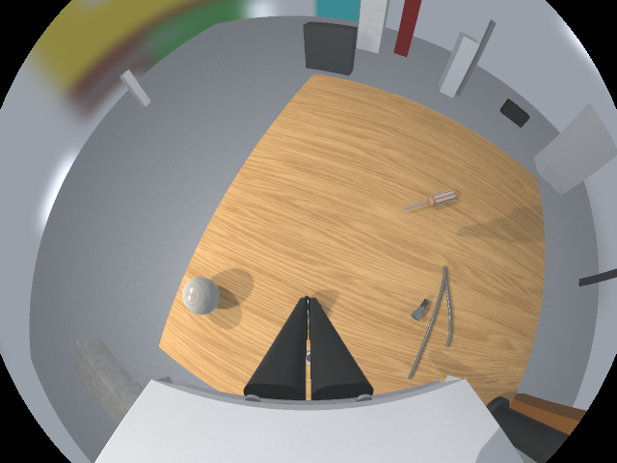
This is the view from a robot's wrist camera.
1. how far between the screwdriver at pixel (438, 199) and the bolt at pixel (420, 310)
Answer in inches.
7.4in
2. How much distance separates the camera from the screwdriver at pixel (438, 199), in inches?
12.1in
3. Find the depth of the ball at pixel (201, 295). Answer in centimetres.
24.4cm
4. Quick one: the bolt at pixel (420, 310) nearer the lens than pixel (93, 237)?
yes
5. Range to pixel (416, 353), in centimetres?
25.2cm
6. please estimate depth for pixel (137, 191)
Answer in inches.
52.7in
